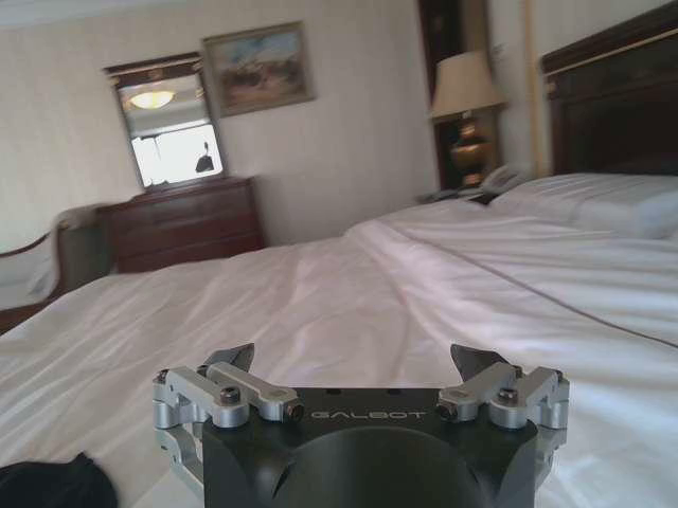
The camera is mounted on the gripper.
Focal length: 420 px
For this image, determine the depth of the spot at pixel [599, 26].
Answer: 154.8 cm from the camera.
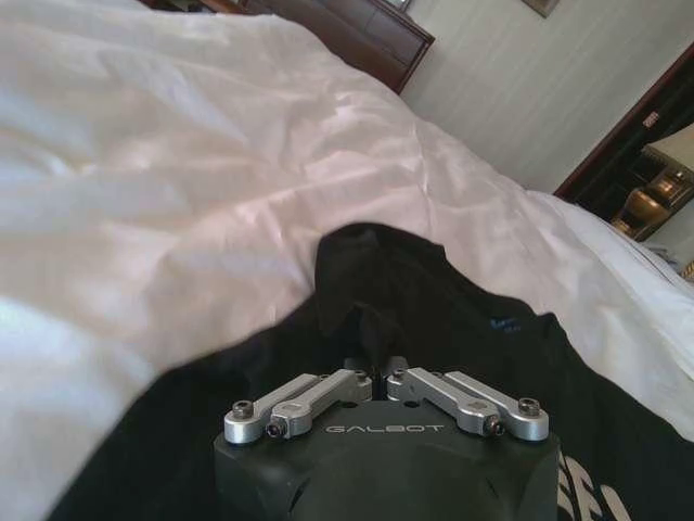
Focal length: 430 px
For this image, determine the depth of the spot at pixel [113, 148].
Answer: 29.9 cm from the camera.
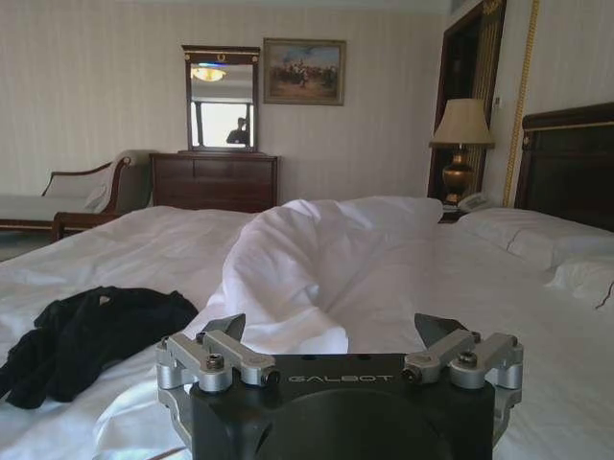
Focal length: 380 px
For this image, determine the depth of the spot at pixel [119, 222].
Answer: 160.0 cm from the camera.
